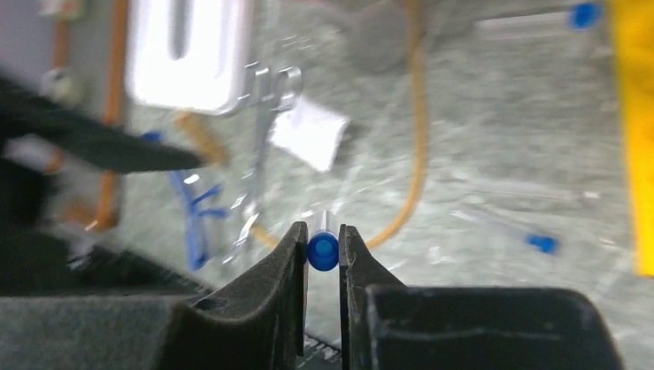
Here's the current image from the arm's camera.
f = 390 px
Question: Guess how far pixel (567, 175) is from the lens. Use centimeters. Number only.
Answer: 29

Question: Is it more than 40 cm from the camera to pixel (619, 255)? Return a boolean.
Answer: False

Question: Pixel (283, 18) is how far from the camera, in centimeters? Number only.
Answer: 43

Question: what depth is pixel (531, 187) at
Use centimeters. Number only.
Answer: 31

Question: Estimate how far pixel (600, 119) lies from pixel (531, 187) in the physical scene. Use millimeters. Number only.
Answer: 69

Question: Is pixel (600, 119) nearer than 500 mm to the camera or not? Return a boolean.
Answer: True

